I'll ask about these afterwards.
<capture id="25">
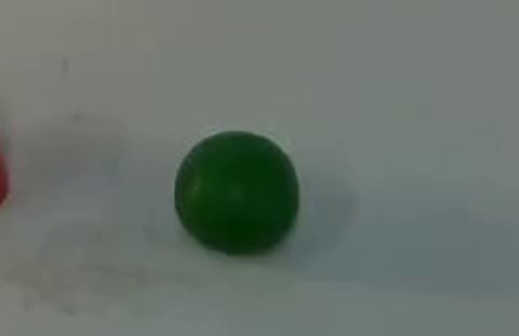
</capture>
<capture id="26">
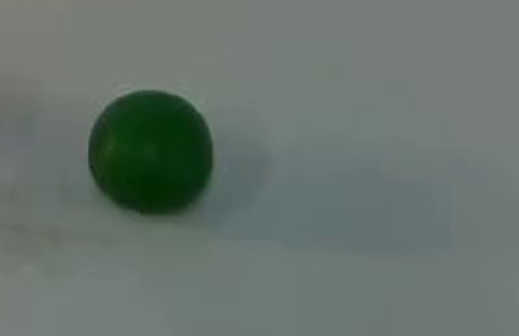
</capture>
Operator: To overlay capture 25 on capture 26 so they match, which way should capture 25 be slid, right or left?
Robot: left
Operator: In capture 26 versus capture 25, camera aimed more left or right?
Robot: right
